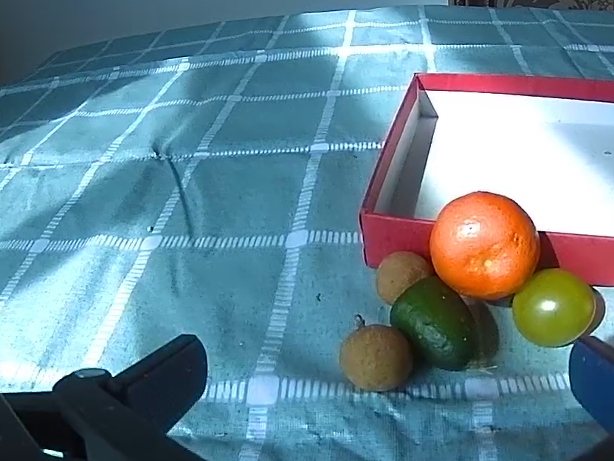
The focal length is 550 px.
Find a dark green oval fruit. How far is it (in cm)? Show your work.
Pixel: (430, 312)
Edge pixels: (406, 289), (471, 361)
Size in pixels = √((471 − 406)² + (361 − 289)²) = 97 px
True size ≈ 3.9 cm
Depth = focal length × true size ÷ size in pixels = 550 × 3.9 ÷ 97 = 22.1 cm
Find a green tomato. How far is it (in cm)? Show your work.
Pixel: (553, 309)
Edge pixels: (528, 340), (581, 280)
Size in pixels = √((581 − 528)² + (340 − 280)²) = 80 px
True size ≈ 3.3 cm
Depth = focal length × true size ÷ size in pixels = 550 × 3.3 ÷ 80 = 22.7 cm
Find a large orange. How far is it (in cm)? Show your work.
Pixel: (483, 242)
Edge pixels: (431, 232), (538, 259)
Size in pixels = √((538 − 431)² + (259 − 232)²) = 110 px
True size ≈ 4.5 cm
Depth = focal length × true size ÷ size in pixels = 550 × 4.5 ÷ 110 = 22.5 cm
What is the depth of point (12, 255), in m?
0.299
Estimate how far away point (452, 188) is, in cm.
33.5
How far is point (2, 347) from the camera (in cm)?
23.3
